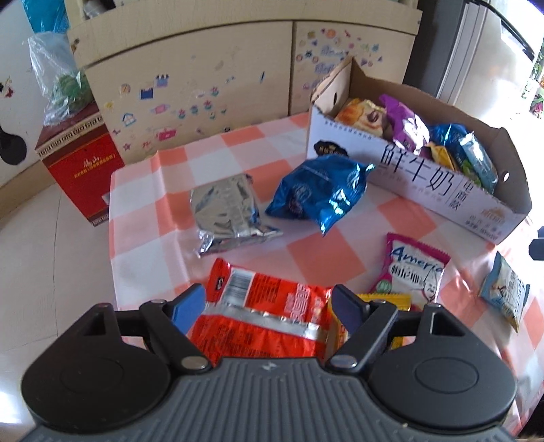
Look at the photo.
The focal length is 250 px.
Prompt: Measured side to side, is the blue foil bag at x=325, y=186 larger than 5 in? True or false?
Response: false

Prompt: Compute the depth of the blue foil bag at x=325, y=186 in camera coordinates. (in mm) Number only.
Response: 203

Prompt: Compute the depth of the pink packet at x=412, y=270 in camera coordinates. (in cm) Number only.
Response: 19

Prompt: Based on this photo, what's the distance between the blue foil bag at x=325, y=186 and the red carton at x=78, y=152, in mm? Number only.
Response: 507

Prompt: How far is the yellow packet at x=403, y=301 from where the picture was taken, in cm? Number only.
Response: 17

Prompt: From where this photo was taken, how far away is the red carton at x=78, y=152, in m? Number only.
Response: 0.40

